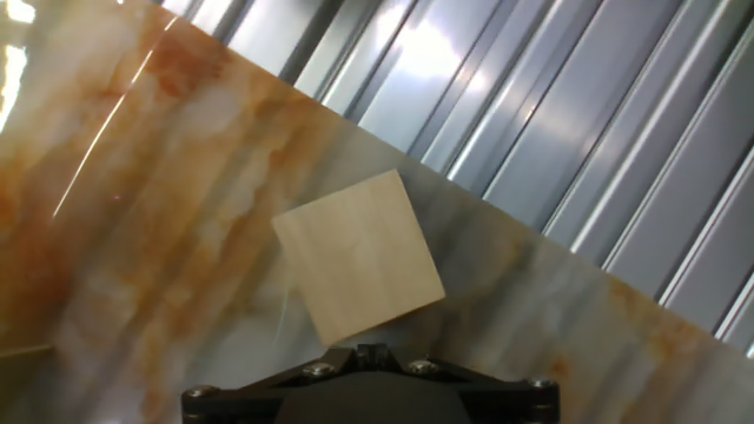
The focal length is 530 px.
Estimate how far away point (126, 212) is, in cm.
28.1
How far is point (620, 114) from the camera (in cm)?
29.6
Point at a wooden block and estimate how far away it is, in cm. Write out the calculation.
Location: (351, 237)
Endpoints: (333, 193), (385, 320)
Size in the image = sqrt((385 - 333)**2 + (320 - 193)**2) = 137 px
True size ~ 6.0 cm
Distance from the camera = focal length * true size / size in the image = 530 * 6.0 / 137 = 23.2 cm
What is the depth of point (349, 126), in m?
0.287
